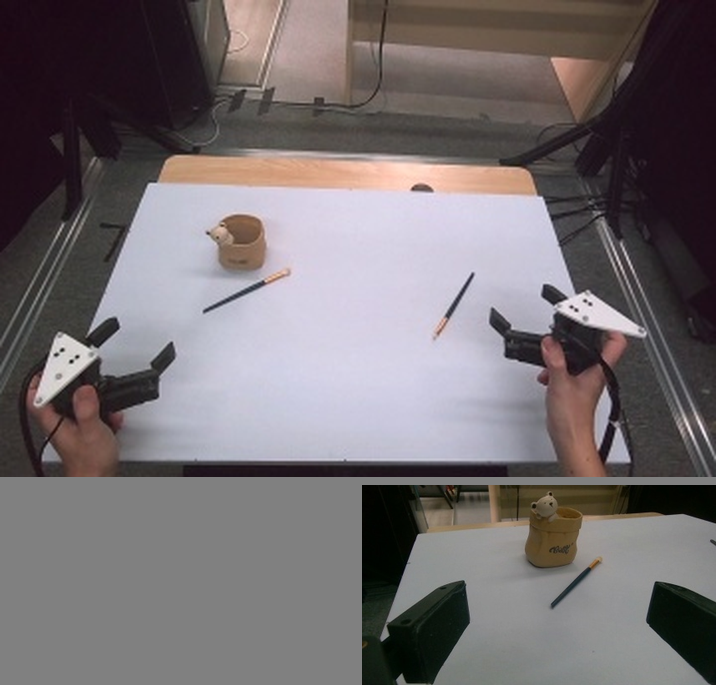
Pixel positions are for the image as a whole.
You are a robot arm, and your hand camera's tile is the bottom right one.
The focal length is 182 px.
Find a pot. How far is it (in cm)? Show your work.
Location: (553, 537)
Edge pixels: (529, 533), (575, 540)
Span in pixels = sqrt((575 - 529)**2 + (540 - 533)**2) = 47 px
Real span ~ 7.0 cm
Depth = focal length * real span / span in pixels = 182 * 7.0 / 47 = 27.1 cm
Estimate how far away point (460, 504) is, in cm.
317.4
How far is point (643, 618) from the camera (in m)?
0.21
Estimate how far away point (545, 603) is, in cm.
22.2
